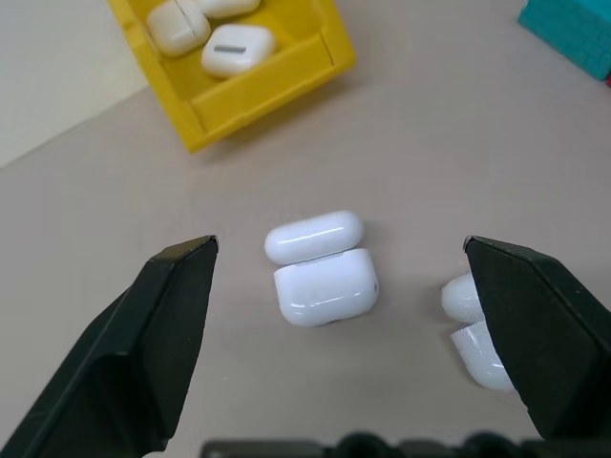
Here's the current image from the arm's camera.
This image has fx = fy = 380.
distance from camera to pixel x=297, y=319: 188 mm.
front-most of pixel x=329, y=195, pixel x=528, y=313: Pixel x=528, y=313.
pixel x=197, y=241 observed depth: 95 mm.
d(pixel x=297, y=319, pixel x=290, y=218): 61 mm.
